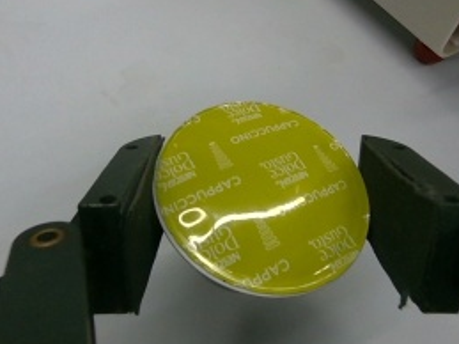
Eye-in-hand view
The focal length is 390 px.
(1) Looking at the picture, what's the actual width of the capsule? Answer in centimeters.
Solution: 5.0
